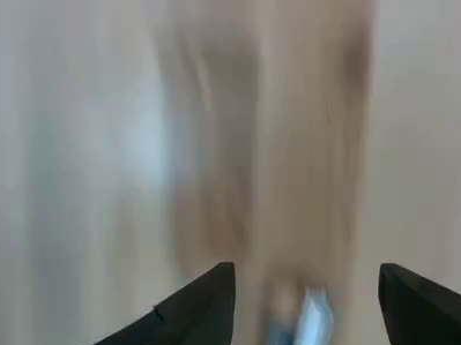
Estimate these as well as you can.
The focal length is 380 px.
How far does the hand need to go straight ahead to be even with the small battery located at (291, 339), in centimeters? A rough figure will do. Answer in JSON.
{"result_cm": 3}
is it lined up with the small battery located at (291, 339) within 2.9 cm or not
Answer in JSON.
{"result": false}
